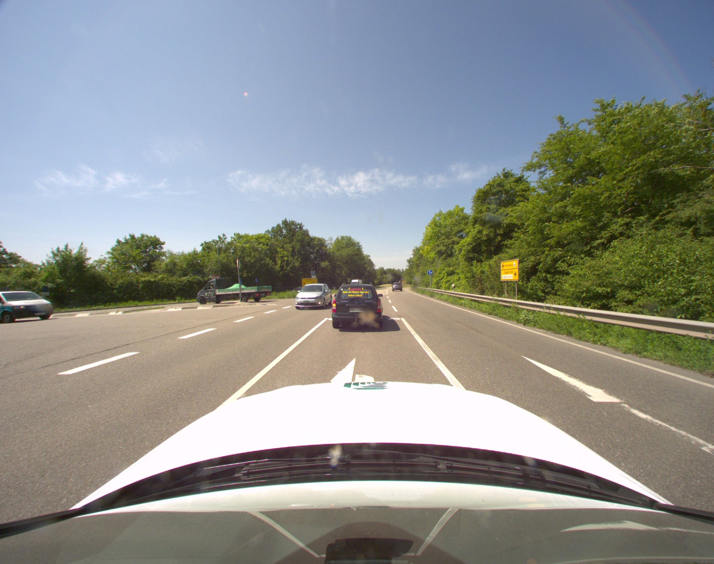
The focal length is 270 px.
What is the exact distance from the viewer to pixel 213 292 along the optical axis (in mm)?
24132

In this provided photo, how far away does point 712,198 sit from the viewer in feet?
21.0

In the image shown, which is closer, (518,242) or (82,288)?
(518,242)

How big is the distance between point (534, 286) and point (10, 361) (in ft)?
60.2

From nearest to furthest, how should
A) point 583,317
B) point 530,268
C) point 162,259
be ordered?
point 583,317
point 530,268
point 162,259

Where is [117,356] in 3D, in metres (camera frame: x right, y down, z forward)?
(-5.13, 1.57, 5.61)

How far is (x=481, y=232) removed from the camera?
22251mm

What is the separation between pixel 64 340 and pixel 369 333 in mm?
8929

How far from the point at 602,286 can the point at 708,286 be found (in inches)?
157

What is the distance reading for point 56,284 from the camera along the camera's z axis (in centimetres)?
3003

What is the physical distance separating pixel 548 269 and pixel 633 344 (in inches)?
307

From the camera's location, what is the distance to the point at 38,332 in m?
10.1

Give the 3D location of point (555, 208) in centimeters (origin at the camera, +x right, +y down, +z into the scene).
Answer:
(843, -310, 1165)

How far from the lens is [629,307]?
7.85 metres

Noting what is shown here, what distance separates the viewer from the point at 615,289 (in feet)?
28.2

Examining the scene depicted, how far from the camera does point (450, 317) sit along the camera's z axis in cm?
1112

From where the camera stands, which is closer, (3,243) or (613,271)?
(613,271)

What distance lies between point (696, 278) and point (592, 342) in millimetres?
2709

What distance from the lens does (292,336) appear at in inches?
294

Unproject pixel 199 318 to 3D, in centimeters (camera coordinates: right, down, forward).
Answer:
(-710, 166, 1170)

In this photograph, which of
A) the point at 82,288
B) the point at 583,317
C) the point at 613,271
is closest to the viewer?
the point at 583,317

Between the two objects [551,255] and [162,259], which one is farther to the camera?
[162,259]

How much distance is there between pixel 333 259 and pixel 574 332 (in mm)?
66483
